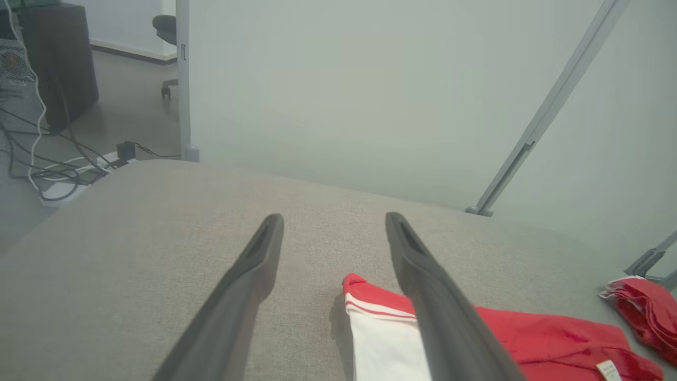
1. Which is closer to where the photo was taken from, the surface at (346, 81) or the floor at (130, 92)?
the surface at (346, 81)
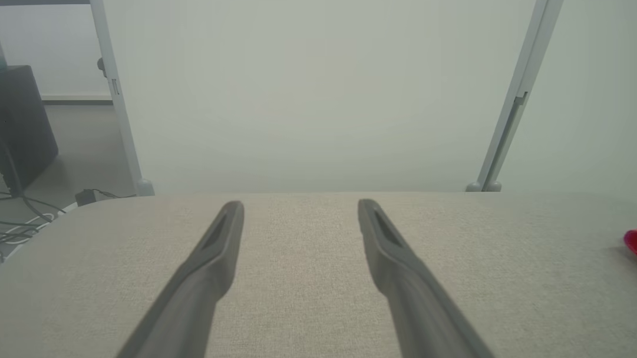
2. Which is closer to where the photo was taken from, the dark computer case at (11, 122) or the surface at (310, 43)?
the surface at (310, 43)
